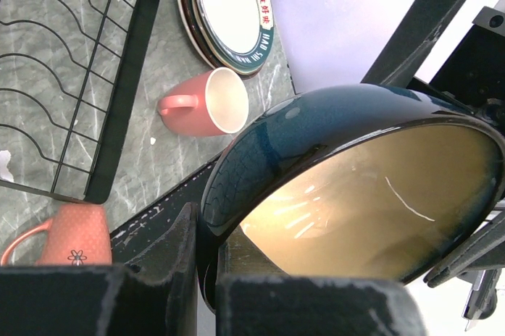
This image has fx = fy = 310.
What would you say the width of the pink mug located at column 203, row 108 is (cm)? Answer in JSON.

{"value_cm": 7.3}

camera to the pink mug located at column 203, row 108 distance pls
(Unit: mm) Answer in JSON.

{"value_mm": 366}

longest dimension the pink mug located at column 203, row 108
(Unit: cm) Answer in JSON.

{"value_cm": 11.8}

